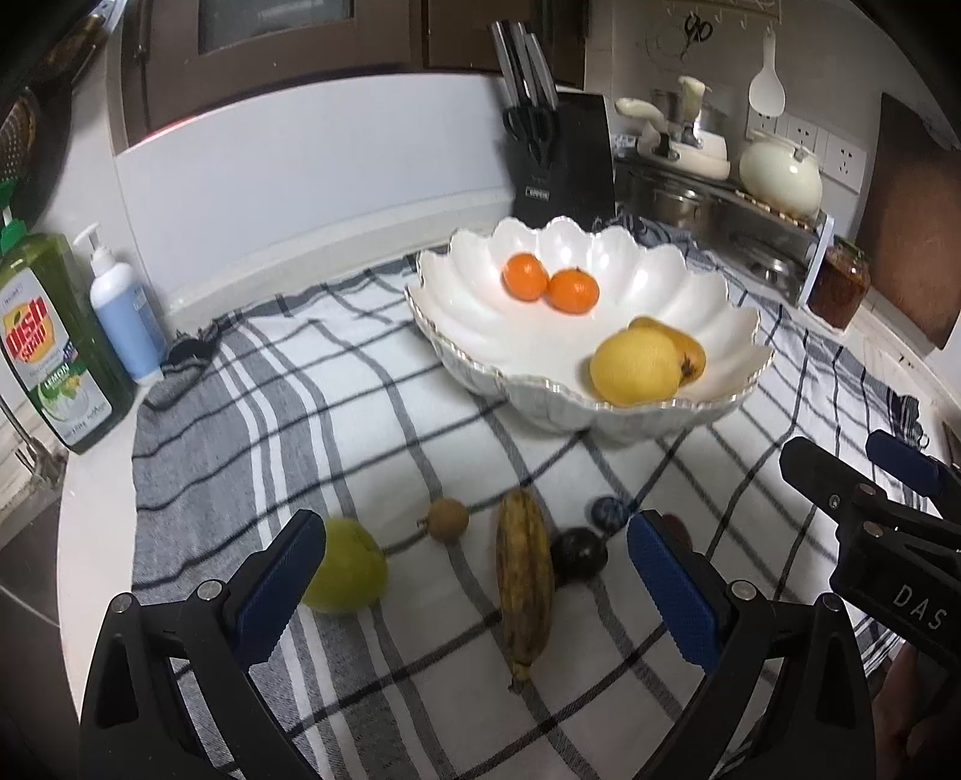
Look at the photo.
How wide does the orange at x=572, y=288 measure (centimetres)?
Approximately 4.7 cm.
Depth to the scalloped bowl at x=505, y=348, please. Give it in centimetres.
Looks like 29.3 cm.
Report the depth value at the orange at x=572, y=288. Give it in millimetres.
311 mm.
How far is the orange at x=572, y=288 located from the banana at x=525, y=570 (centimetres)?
About 24.8 cm.
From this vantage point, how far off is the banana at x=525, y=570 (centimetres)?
Around 15.0 cm.
